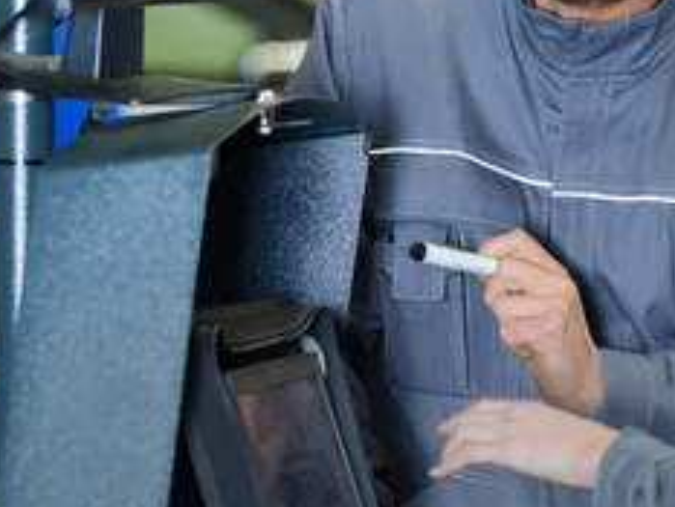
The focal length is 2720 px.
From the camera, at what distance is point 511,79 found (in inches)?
103

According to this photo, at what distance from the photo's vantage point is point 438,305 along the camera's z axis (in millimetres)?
2596

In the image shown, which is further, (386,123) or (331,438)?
(386,123)

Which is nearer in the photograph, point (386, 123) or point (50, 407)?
point (50, 407)

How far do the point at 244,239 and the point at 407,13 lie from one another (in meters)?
0.42

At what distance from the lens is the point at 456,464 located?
80.6 inches

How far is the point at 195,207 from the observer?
6.31 ft

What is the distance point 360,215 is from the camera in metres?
2.39

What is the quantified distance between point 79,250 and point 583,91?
78 centimetres

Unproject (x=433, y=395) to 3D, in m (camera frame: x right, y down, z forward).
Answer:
(0.09, 0.14, 2.61)

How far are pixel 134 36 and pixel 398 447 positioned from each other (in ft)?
1.91

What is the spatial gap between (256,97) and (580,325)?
0.42 meters

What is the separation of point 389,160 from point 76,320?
2.33 ft

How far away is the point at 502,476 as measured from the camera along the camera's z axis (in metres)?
2.56

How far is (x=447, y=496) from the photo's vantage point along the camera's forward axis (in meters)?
2.58

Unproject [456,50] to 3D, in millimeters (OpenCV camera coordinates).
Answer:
(115, -197, 2640)

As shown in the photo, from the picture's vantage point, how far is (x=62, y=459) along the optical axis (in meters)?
1.97

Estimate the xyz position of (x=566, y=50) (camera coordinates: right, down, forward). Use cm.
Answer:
(22, -19, 259)

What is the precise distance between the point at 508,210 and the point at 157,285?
71 centimetres

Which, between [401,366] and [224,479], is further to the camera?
[401,366]

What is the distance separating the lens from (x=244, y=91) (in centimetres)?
213
